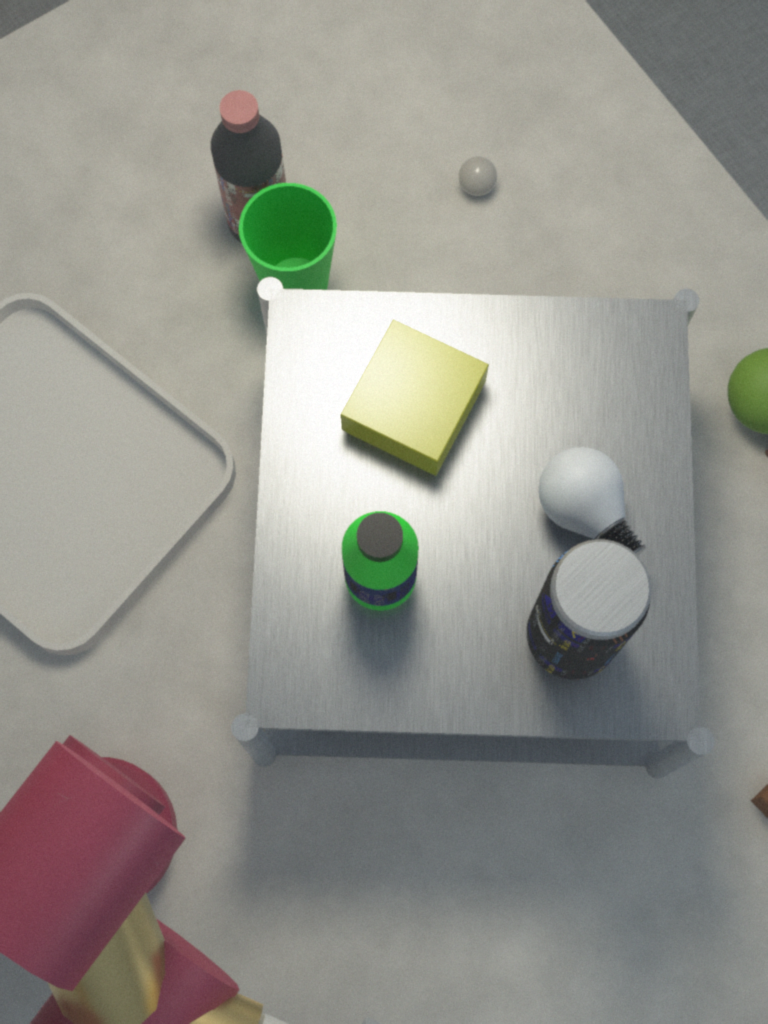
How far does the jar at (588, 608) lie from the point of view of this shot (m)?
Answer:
0.862 metres
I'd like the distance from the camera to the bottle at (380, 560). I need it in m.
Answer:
0.920 metres
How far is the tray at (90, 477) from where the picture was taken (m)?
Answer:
1.214 metres
